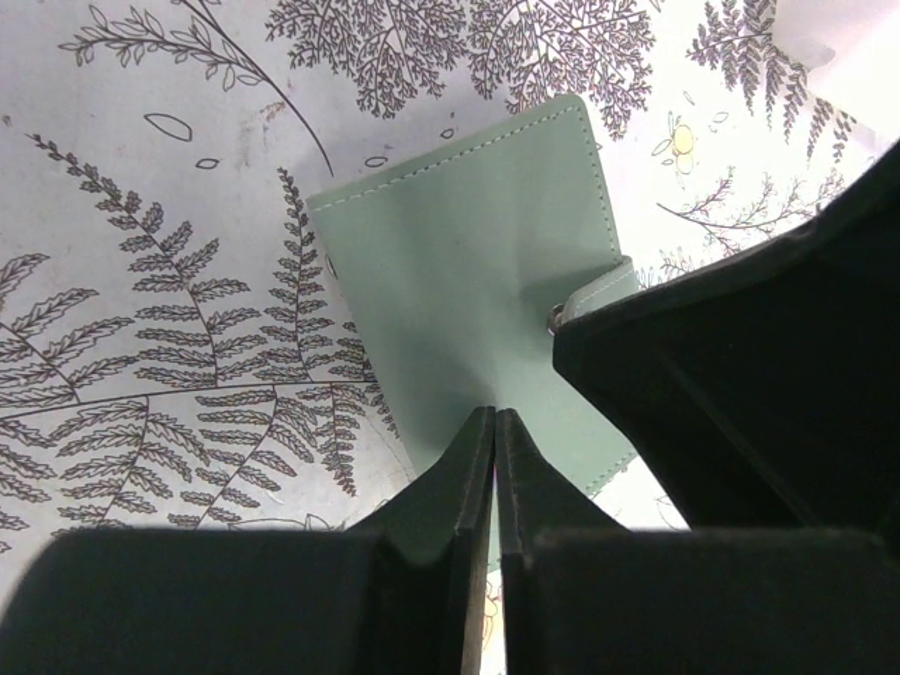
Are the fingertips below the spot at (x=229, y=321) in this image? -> yes
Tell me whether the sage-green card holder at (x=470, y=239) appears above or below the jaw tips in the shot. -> above
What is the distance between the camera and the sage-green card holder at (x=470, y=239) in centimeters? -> about 13.9 cm
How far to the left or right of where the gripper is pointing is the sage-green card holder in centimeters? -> left: 0.6 cm
